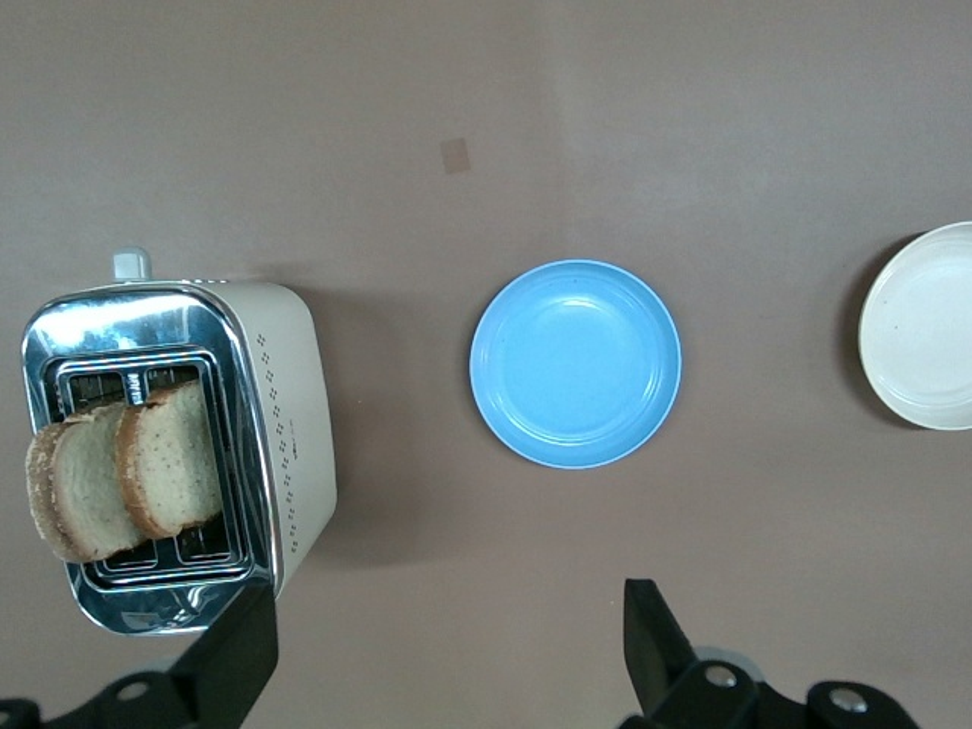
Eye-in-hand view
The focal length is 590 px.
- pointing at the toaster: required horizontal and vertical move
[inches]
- Left 8.7 in / up 2.6 in
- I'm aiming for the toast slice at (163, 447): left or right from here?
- Left
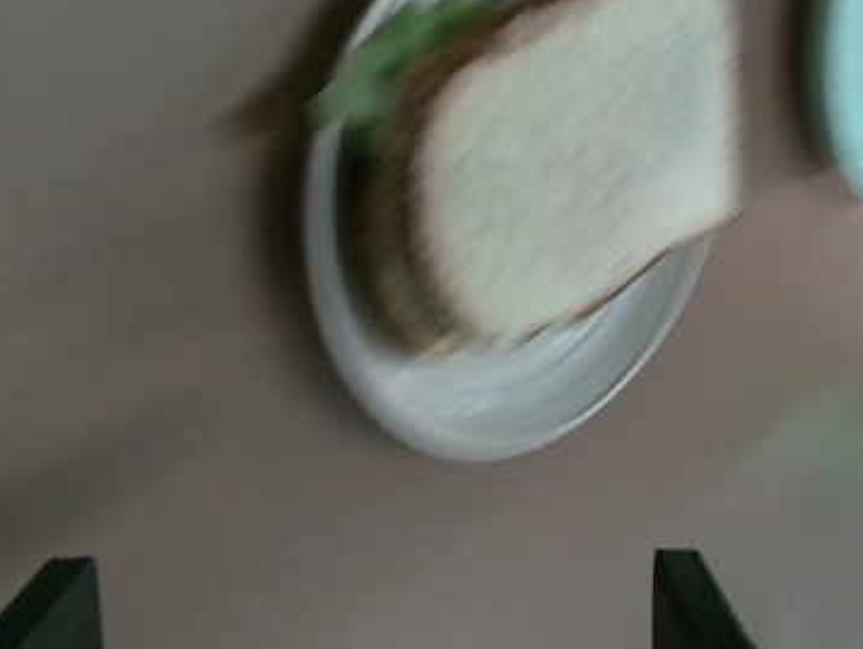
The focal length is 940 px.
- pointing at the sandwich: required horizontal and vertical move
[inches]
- Right 1.6 in / up 3.1 in
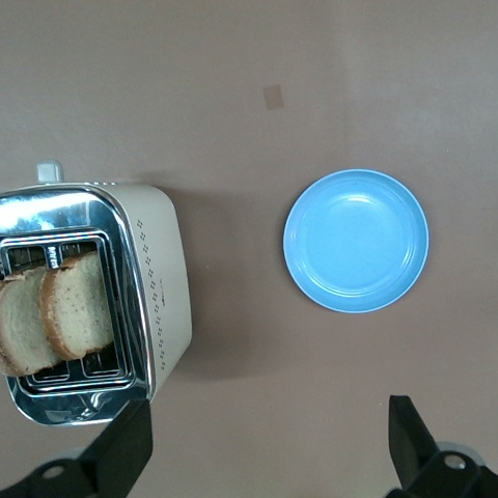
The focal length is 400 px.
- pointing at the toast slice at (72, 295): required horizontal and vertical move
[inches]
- Left 8.1 in / up 0.1 in
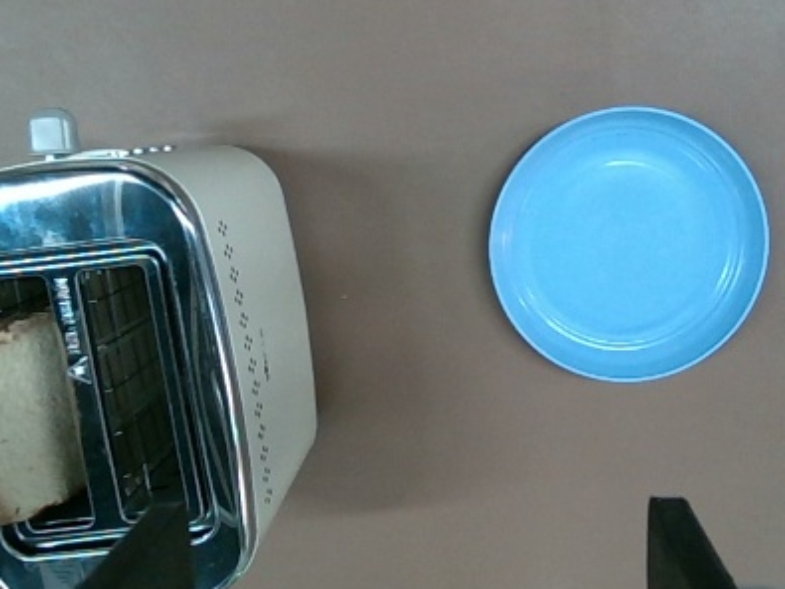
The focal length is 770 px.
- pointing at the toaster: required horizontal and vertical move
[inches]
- Left 5.9 in / up 1.1 in
